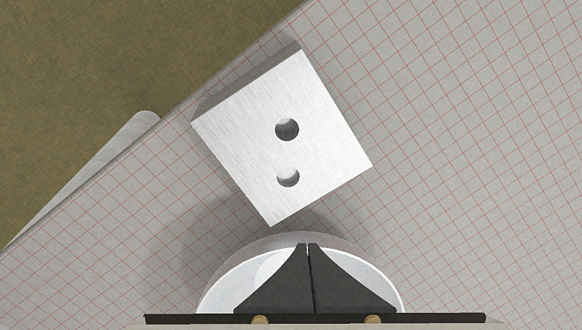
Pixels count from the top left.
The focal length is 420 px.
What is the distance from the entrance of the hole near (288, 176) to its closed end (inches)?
0.4 inches
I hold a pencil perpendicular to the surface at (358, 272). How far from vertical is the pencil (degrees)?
41 deg
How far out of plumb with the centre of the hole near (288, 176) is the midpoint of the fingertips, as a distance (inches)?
1.4 inches
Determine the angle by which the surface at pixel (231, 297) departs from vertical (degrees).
50 deg
